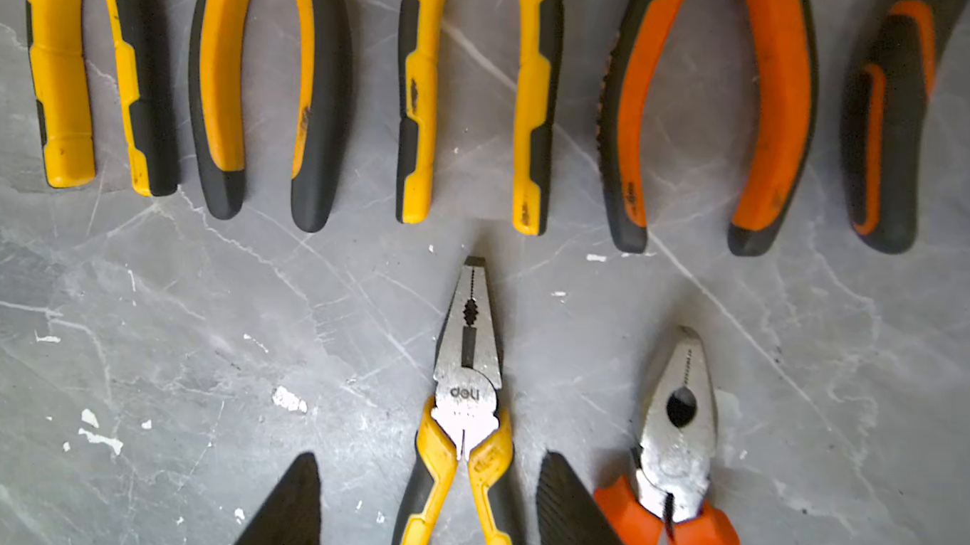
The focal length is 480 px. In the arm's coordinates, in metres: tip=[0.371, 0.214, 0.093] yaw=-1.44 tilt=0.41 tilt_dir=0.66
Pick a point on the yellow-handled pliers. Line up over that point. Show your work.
Yellow-handled pliers: pixel (463, 430)
Going straight down, the gripper lands at: (466, 341)
Error right in the image ≈ 0.000 m
Error up in the image ≈ -0.031 m
Image right, in the arm's axes = (cos(yaw), sin(yaw)) = (cos(-1.44), sin(-1.44)) = (0.130, -0.991)
Image up, in the arm's axes = (-sin(yaw), cos(yaw)) = (0.991, 0.130)
Move = error right * image right + error up * image up = 0.000 * (0.130, -0.991) + (-0.031) * (0.991, 0.130) = (-0.031, -0.004) m
Goal = tip + move = (0.371, 0.214) + (-0.031, -0.004) = (0.340, 0.210) m
Distance to move = sqrt((-0.031)^2 + (-0.004)^2) = 0.031 m
Lined up to begin with (within 0.02 m)? 0.031 >= 0.02, so no
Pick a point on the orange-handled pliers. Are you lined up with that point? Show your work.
Orange-handled pliers: pixel (672, 454)
Going straight down, the gripper lands at: (466, 341)
Error right in the image ≈ 0.066 m
Error up in the image ≈ -0.028 m
Image right, in the arm's axes = (cos(yaw), sin(yaw)) = (cos(-1.44), sin(-1.44)) = (0.130, -0.991)
Image up, in the arm's axes = (-sin(yaw), cos(yaw)) = (0.991, 0.130)
Move = error right * image right + error up * image up = 0.066 * (0.130, -0.991) + (-0.028) * (0.991, 0.130) = (-0.019, -0.069) m
Goal = tip + move = (0.371, 0.214) + (-0.019, -0.069) = (0.352, 0.145) m
Distance to move = sqrt((-0.019)^2 + (-0.069)^2) = 0.072 m
Lined up (within 0.02 m)? 0.072 >= 0.02, so no
